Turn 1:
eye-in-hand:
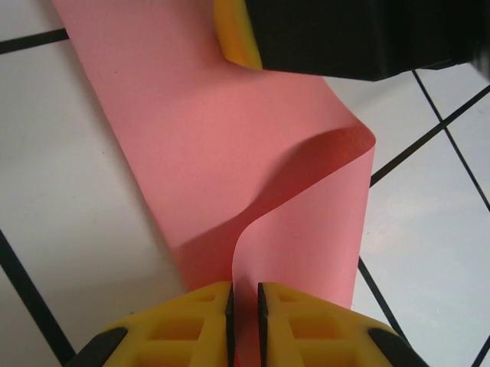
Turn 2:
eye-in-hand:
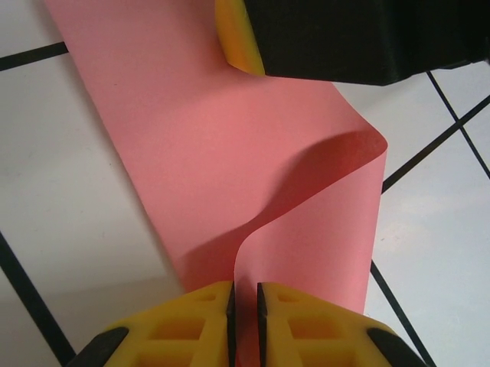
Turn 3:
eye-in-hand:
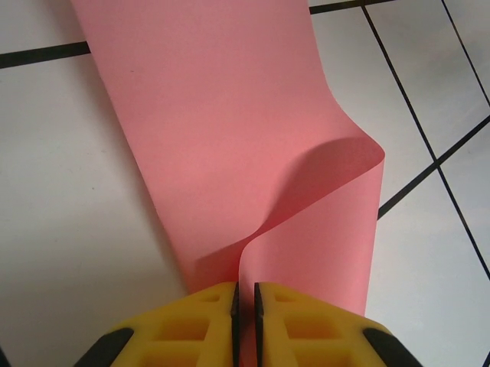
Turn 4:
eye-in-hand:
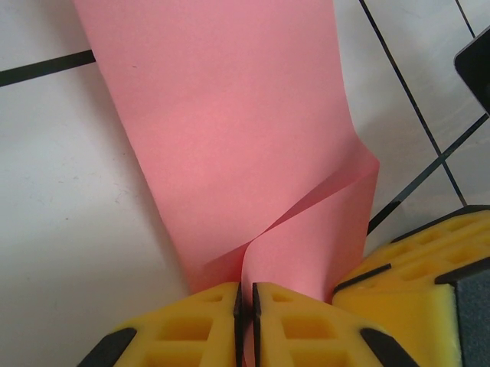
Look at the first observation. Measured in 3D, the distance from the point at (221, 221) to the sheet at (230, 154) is 2.4 cm.
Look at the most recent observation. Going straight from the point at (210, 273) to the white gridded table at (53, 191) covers 4.9 cm.
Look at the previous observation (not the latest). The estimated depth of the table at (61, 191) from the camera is 8.0 cm.
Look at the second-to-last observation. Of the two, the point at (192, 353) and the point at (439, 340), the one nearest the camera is the point at (192, 353).
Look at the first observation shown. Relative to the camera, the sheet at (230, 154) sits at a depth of 10.9 cm.
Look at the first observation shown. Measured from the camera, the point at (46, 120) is 9.0 cm away.
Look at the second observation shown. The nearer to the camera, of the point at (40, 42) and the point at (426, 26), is the point at (426, 26).
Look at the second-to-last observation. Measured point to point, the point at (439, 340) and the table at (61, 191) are 16.9 cm apart.
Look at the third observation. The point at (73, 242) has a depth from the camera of 7.9 cm.
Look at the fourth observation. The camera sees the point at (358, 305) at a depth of 9.5 cm.
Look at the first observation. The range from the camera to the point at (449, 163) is 16.4 cm.
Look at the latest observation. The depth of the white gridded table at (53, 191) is 7.9 cm.
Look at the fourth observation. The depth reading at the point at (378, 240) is 12.9 cm.
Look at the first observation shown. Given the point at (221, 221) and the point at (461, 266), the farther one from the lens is the point at (461, 266).
